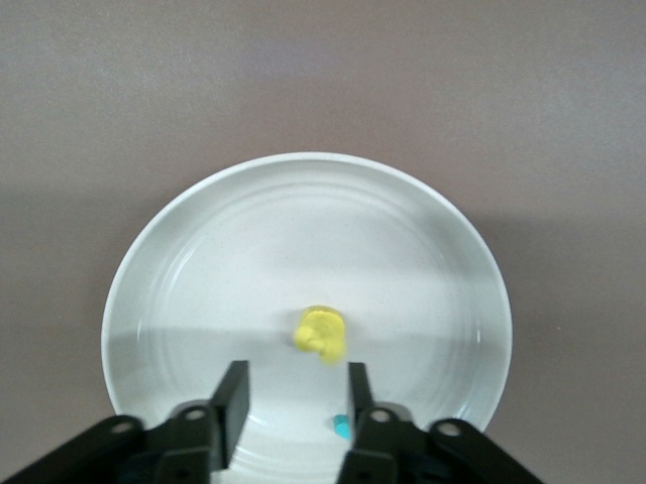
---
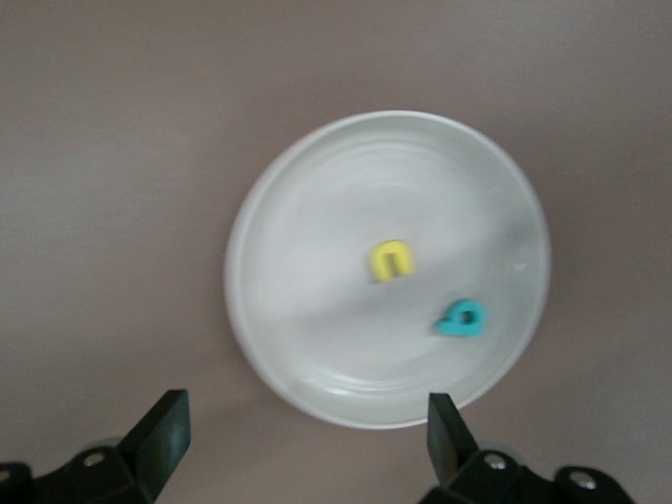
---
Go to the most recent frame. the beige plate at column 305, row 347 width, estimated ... 201 millimeters
